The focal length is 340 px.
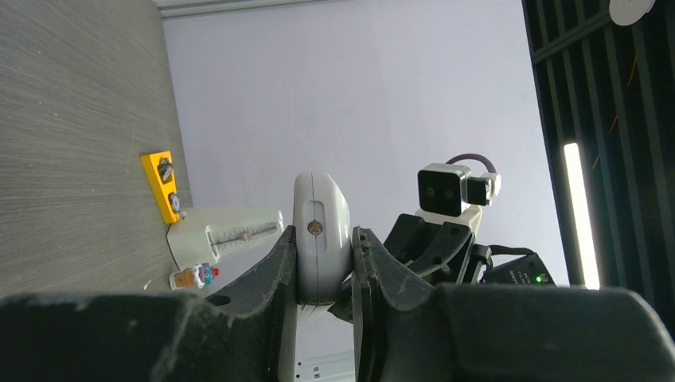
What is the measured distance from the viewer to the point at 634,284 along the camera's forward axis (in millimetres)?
2156

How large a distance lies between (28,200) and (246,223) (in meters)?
0.357

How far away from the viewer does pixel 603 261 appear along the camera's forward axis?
228.1 cm

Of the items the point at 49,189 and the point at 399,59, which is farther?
the point at 399,59

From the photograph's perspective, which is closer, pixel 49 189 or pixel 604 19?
pixel 49 189

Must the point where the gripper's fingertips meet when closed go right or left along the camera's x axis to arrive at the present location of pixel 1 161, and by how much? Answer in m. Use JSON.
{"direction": "left", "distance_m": 0.280}

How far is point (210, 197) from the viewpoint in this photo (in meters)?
0.826

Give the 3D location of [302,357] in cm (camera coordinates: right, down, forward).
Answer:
(-8.8, 41.1, 84.7)

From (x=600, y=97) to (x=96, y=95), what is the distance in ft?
9.138

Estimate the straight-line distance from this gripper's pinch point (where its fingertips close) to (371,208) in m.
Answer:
0.732

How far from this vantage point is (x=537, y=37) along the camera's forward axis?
2.729 meters

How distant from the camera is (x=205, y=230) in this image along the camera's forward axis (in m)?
0.617

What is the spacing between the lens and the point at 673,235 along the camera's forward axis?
1.963 metres

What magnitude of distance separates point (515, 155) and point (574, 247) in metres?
2.034

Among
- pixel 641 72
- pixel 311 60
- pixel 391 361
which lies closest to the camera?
pixel 391 361

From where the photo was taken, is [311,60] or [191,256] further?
[311,60]

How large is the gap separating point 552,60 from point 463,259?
2951 mm

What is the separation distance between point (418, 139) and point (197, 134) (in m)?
0.552

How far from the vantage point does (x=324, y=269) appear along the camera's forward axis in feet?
0.379

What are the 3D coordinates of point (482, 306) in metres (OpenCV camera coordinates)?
(0.014, 0.011, 0.034)

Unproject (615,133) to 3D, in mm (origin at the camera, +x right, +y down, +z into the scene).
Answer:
(1836, -386, 2243)

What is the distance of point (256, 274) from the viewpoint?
9.2 cm

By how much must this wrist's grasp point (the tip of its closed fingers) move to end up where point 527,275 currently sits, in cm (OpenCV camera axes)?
(16.9, 5.5, 15.0)

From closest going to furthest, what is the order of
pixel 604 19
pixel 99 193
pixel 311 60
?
pixel 99 193 → pixel 311 60 → pixel 604 19

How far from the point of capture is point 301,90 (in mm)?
856

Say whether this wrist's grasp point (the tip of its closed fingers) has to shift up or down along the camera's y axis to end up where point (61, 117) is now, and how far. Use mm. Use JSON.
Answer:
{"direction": "up", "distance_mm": 100}

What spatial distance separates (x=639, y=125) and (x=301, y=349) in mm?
2517
